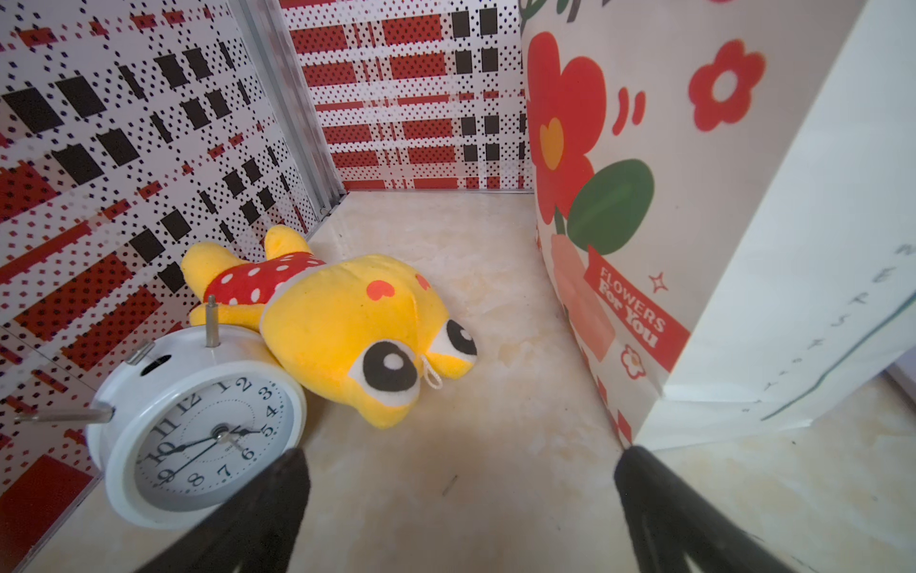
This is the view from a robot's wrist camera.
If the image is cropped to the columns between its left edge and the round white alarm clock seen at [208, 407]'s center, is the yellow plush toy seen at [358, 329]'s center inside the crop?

no

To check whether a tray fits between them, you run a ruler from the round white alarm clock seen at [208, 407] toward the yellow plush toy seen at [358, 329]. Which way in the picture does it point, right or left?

right

